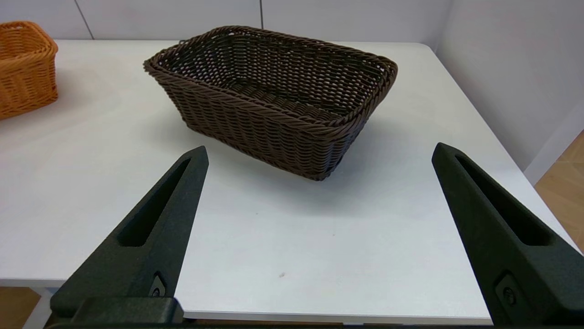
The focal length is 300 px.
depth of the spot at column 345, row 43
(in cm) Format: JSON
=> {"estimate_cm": 67.2}
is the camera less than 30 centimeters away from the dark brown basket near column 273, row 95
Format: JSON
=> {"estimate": false}
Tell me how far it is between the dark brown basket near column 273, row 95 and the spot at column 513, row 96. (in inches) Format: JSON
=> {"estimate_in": 14.1}
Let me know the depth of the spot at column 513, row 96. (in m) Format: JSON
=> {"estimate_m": 0.426}
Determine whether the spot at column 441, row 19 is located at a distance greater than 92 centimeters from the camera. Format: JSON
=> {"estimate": false}
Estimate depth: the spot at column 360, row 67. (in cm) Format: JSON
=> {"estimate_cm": 40.3}
